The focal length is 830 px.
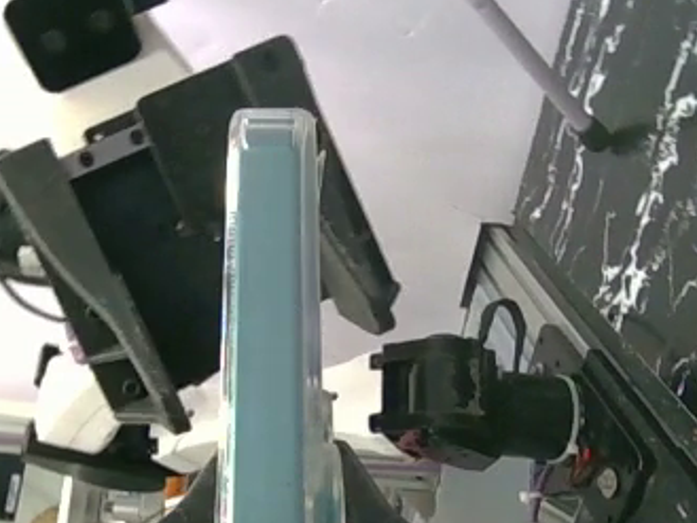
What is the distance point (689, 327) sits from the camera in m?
0.496

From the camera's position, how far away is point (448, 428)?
0.546 metres

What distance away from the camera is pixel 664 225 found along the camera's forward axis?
54.3 centimetres

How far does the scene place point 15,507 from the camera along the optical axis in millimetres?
1029

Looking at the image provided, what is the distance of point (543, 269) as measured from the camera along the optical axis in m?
0.723

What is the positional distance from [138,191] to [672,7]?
42.0 cm

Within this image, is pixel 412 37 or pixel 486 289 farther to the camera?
pixel 486 289

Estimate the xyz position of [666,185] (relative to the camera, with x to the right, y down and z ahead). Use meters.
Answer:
(0.202, -0.047, 0.549)

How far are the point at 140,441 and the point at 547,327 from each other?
0.338 metres

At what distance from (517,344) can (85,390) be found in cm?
36.3

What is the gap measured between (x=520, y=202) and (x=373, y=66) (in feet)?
0.613

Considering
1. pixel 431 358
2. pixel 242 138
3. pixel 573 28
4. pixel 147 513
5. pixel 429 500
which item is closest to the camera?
pixel 242 138

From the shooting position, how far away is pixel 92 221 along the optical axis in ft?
0.964

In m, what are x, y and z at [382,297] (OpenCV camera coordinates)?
(0.009, 0.011, 0.237)

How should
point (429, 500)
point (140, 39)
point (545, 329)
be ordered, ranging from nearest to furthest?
point (140, 39)
point (545, 329)
point (429, 500)

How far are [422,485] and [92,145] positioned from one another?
74.4 centimetres

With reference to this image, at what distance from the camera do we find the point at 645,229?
564 mm

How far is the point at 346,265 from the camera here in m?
0.246

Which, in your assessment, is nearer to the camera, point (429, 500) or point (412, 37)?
point (412, 37)

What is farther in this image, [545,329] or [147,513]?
[147,513]

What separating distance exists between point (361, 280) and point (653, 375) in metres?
0.348

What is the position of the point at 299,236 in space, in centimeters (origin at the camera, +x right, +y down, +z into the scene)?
(-0.6, -0.3, 10.9)

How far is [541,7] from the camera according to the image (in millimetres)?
772
